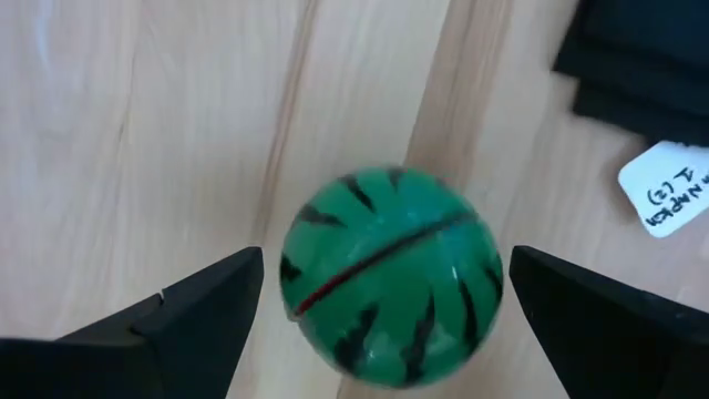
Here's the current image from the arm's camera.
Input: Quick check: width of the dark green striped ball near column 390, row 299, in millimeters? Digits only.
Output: 56
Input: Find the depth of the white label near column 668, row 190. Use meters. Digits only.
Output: 0.141
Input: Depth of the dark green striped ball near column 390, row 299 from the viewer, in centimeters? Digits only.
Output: 8.0
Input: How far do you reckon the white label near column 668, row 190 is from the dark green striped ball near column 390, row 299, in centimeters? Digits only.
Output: 13.4
